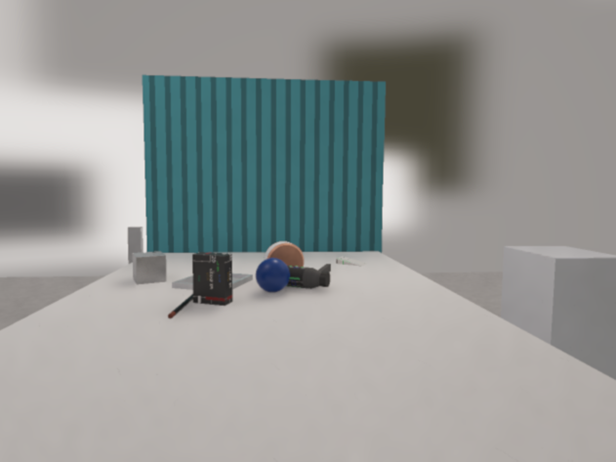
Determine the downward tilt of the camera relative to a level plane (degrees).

5°.

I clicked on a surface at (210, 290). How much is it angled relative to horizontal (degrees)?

90°.

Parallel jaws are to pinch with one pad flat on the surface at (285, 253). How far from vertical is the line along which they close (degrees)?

90°.

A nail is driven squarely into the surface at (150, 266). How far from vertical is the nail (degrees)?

90°.

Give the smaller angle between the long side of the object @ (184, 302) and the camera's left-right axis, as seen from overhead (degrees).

90°.

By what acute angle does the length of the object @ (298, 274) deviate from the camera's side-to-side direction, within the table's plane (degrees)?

23°.

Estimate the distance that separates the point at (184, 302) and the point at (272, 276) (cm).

16.4cm.

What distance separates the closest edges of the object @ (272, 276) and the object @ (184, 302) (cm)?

11.3cm.

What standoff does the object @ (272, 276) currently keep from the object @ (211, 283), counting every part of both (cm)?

6.7cm.

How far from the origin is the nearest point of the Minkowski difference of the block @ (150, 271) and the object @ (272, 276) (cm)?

21.8cm.

